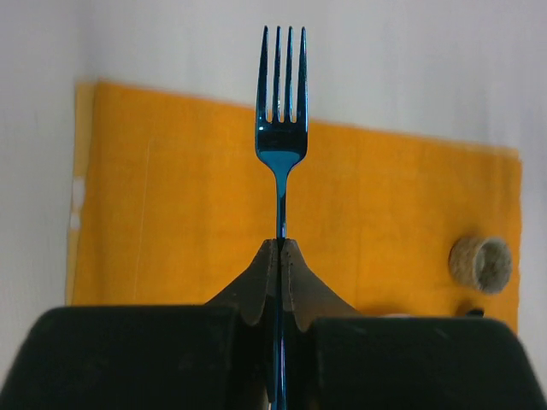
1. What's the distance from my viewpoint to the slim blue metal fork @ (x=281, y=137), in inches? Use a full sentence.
The slim blue metal fork @ (x=281, y=137) is at a depth of 5.6 in.
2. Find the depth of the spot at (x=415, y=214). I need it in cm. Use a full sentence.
Measured from the camera, the spot at (x=415, y=214) is 41.4 cm away.
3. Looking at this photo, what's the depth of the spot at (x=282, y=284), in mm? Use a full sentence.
From the viewpoint of this photo, the spot at (x=282, y=284) is 95 mm away.
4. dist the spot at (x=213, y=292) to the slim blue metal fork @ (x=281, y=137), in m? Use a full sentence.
A straight line from the spot at (x=213, y=292) to the slim blue metal fork @ (x=281, y=137) would be 0.220 m long.
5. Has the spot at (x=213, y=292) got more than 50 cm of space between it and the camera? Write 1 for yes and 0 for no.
0
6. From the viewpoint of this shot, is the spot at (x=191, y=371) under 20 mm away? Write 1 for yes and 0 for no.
0
